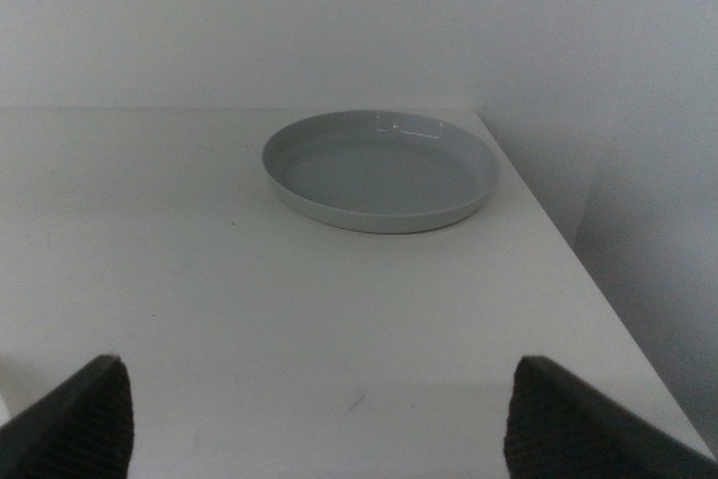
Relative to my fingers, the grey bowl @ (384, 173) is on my right.
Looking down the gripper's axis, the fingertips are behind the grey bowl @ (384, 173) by 15.7 in.
